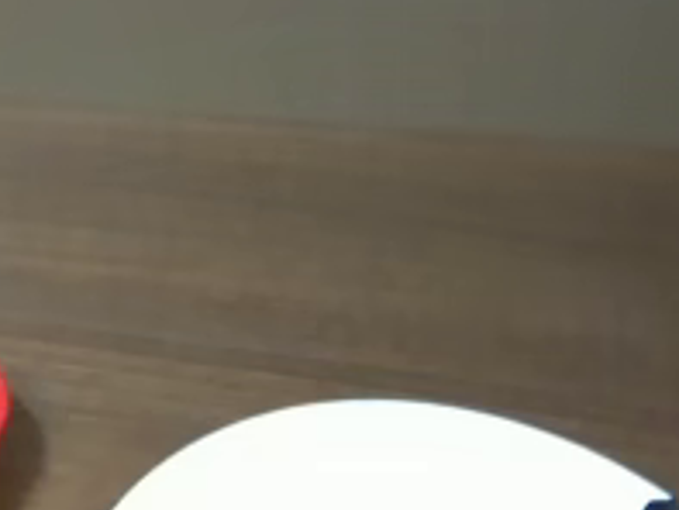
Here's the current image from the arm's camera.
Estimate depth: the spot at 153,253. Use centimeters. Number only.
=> 49.5
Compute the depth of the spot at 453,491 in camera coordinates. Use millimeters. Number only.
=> 358
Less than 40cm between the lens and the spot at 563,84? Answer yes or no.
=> no
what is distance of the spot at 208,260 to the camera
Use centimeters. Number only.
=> 49.6
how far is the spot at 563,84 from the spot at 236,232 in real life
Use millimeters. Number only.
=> 206
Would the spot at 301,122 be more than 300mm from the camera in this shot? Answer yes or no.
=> yes
